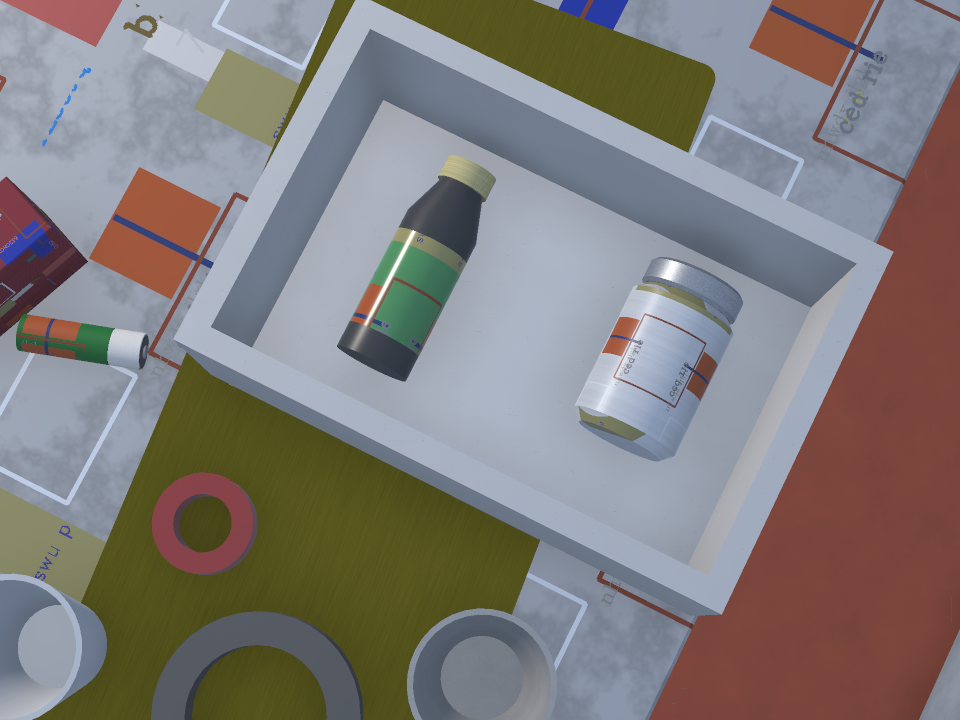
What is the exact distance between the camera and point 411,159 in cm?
96.3

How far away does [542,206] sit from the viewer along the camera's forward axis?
0.96 meters

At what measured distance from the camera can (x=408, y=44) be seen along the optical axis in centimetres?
85.1

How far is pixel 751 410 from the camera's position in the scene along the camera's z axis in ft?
3.08

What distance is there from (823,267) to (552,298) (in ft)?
0.53

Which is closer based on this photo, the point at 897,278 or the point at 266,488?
the point at 266,488

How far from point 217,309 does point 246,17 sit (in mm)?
231

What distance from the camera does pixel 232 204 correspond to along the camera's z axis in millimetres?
962

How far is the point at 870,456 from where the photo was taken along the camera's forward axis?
6.033ft

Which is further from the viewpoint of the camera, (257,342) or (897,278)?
(897,278)

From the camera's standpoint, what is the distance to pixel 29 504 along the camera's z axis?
3.070 feet

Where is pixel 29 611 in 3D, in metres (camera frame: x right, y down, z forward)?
(-0.245, 0.137, 0.912)

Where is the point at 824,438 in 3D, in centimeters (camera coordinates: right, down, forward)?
(37.9, 8.6, 184.2)

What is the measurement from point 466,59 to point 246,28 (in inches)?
7.38

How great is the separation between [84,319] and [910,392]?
1.14 meters

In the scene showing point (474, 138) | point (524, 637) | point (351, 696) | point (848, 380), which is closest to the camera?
point (524, 637)

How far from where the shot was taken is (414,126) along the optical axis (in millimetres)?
966
